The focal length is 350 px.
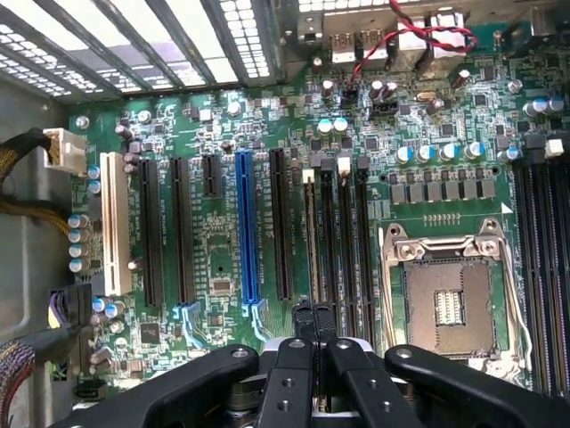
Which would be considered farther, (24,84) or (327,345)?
(24,84)

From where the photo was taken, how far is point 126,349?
0.219m

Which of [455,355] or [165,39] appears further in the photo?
[455,355]

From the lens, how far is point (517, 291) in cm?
20.2

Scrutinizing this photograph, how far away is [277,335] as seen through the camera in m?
0.212

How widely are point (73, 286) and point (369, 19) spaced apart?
0.227 metres

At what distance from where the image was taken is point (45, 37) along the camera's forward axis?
0.155 meters

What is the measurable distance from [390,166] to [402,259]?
5.6 cm

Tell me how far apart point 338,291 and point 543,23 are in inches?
7.20

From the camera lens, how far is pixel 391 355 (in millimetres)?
104

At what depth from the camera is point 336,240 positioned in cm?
20.9

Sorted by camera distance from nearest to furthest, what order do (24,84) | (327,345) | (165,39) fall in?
(327,345) → (165,39) → (24,84)

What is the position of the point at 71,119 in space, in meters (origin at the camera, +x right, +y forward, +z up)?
(-0.138, 0.226, 0.064)

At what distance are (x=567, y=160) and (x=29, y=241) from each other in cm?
30.4

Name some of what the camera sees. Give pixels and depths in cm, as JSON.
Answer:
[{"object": "ram", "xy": [309, 242], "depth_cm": 21.1}, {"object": "empty processor socket", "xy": [444, 302], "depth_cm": 20.5}]

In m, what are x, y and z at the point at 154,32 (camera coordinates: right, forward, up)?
(-0.059, 0.158, 0.084)

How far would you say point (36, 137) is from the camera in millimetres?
174

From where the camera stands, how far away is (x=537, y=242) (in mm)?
202
